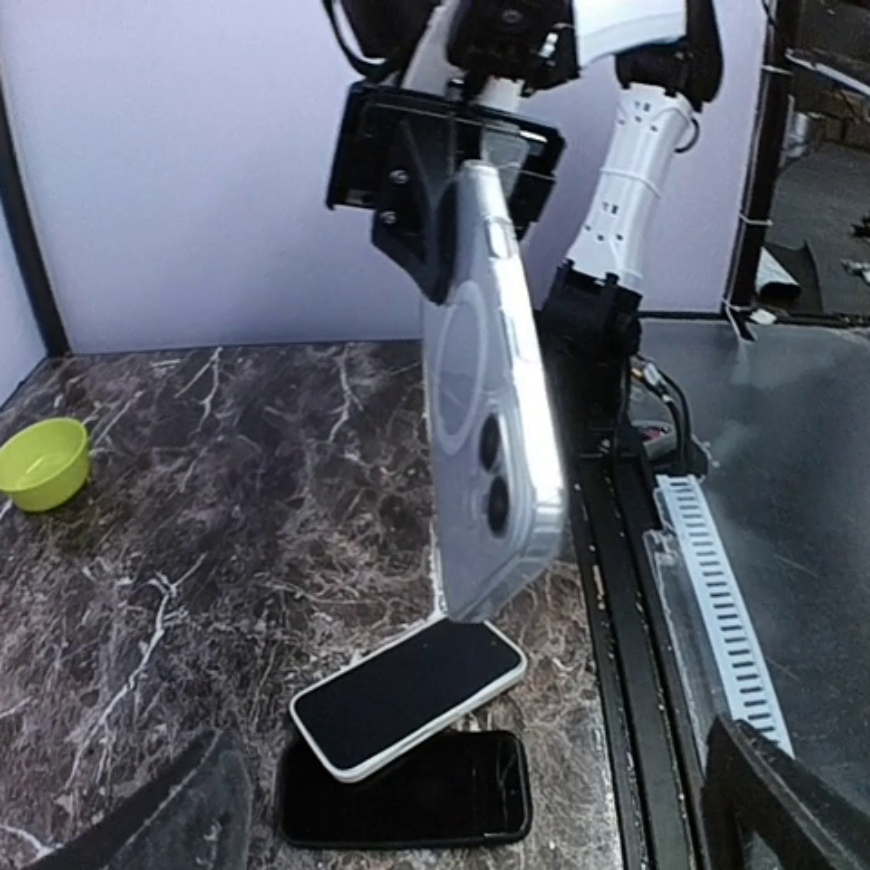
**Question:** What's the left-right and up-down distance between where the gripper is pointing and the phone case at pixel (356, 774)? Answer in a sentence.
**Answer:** Shift it 6.6 centimetres to the left and 22.3 centimetres down.

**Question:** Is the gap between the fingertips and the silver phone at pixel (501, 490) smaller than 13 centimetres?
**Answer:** yes

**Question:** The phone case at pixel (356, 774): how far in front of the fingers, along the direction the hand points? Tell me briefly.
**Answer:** 15.3 centimetres or so.

